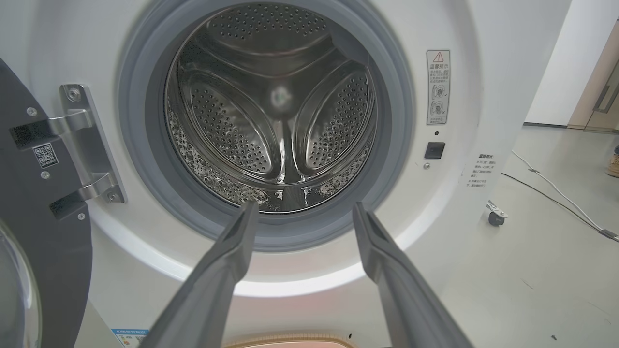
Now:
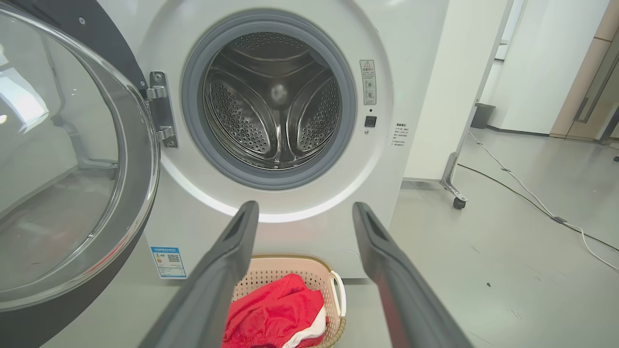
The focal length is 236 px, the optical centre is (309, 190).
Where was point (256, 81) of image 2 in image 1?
[250, 83]
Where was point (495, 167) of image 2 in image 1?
[523, 169]
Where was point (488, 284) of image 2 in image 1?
[552, 337]
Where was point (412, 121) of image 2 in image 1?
[503, 149]
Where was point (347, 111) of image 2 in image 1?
[400, 136]
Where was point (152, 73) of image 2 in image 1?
[63, 88]
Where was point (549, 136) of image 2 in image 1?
[566, 127]
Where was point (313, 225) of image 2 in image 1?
[339, 296]
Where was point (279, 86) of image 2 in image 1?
[281, 88]
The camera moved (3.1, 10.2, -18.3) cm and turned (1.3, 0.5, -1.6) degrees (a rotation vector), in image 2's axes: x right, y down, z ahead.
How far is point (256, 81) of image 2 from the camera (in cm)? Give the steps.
Match in image 1: (250, 83)
Lens distortion: small
With the camera's turn undone = (250, 83) rotated by (-1.3, -0.5, 1.6) degrees = (251, 88)
Shift in y = 88 - 81 = 7 px, too small to triangulate
Depth ≈ 75.6 cm
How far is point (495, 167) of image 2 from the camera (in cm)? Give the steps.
Match in image 1: (523, 169)
Lens distortion: too large to triangulate
Depth ≈ 178.7 cm
